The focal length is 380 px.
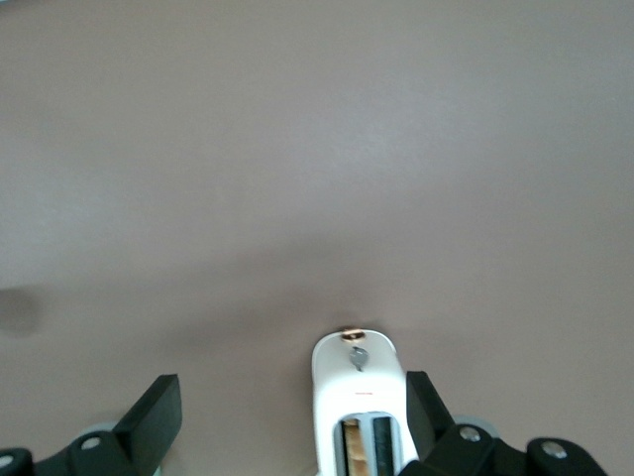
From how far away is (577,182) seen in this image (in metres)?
0.602

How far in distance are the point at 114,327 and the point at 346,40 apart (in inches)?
23.81

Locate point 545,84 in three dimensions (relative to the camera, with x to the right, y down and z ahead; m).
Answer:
(0.347, -0.237, 0.583)

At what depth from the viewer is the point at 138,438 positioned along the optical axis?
118 millimetres

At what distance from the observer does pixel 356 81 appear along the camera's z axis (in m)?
0.588

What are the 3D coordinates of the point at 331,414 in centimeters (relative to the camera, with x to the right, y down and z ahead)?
(1.5, 22.0, 48.1)

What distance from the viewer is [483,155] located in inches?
23.60

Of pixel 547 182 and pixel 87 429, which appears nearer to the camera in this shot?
pixel 547 182

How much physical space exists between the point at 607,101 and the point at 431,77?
274 mm

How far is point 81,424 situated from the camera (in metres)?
0.681

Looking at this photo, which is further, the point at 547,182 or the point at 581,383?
the point at 581,383

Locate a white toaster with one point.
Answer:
(357, 401)

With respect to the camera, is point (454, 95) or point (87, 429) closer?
point (454, 95)

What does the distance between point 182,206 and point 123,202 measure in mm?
98

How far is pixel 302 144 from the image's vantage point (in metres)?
0.604

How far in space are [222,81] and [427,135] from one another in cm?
33.0

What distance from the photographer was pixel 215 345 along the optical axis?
2.143ft

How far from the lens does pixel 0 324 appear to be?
65.5 cm
